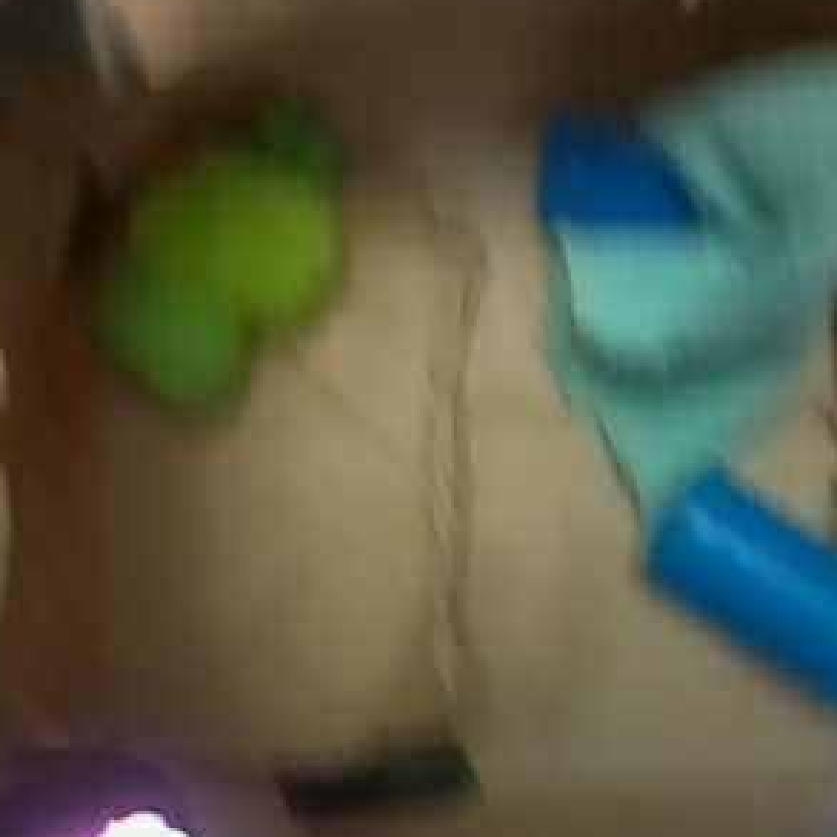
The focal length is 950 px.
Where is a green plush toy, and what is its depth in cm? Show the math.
Location: (232, 261)
Edges: (121, 360), (334, 148)
Apparent span = sqrt((334 - 121)^2 + (360 - 148)^2) = 301 px
Real span ≈ 7.7 cm
Depth = focal length * real span / apparent span = 950 * 7.7 / 301 = 24.3 cm
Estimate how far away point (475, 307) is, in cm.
25.8
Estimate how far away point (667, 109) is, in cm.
21.5
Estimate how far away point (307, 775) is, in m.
0.249
